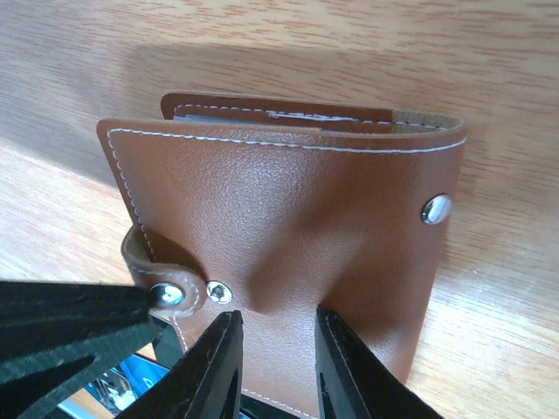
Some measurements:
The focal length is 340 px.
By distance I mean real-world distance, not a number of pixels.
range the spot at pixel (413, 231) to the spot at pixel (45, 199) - 0.153 meters
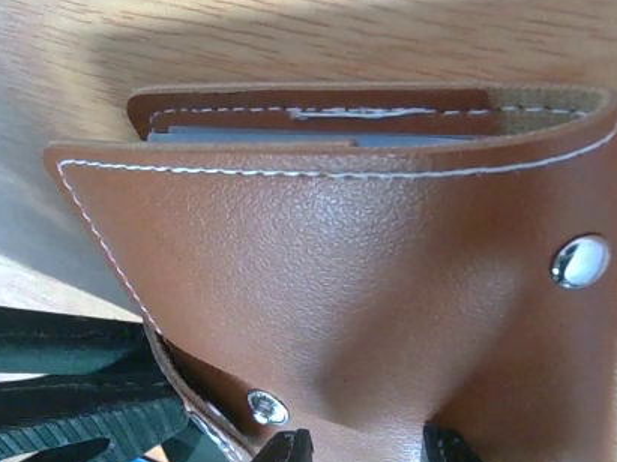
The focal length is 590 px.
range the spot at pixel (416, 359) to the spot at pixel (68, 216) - 0.092 meters
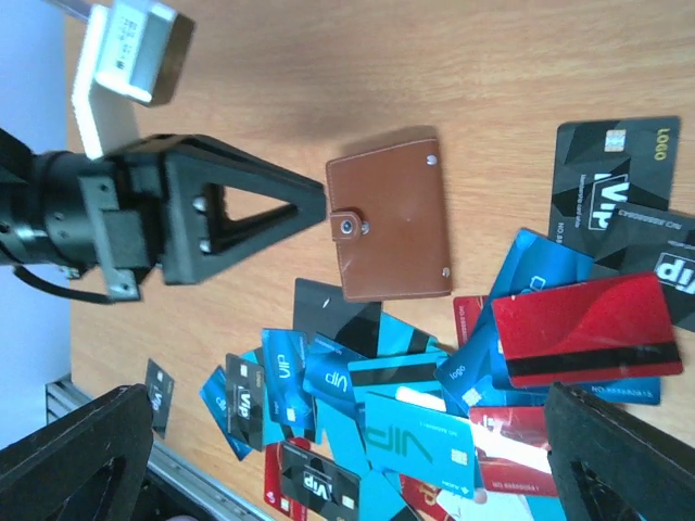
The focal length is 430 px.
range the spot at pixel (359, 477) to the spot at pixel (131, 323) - 0.344 meters
